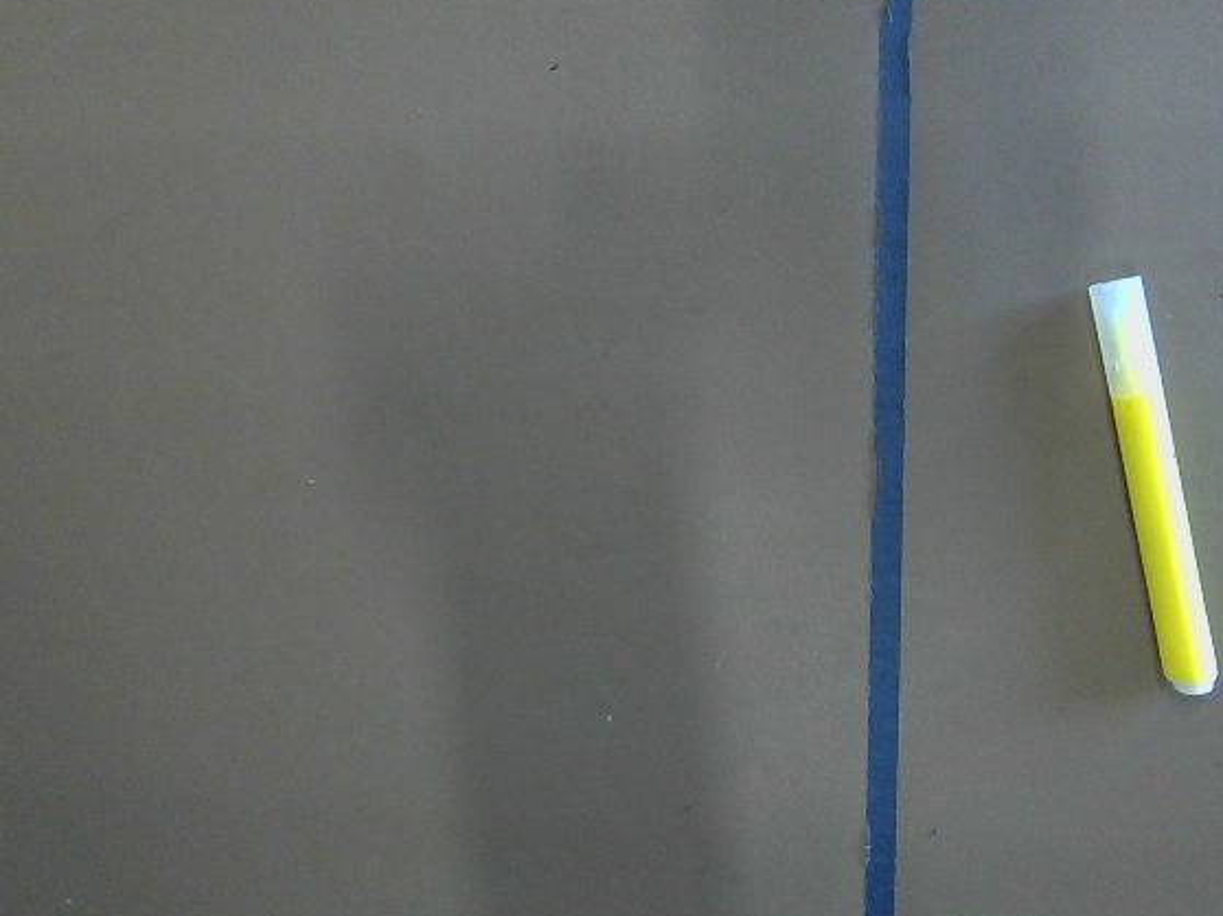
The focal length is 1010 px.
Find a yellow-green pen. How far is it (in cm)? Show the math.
Position in the image: (1158, 489)
Edge pixels: (1114, 281), (1194, 694)
Size in the image = sqrt((1194 - 1114)**2 + (694 - 281)**2) = 421 px
Physical size ~ 13.3 cm
Distance = focal length * physical size / size in the image = 1010 * 13.3 / 421 = 31.9 cm
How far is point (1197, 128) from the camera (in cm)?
31.1
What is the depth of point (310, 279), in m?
0.344
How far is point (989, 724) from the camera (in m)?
0.335
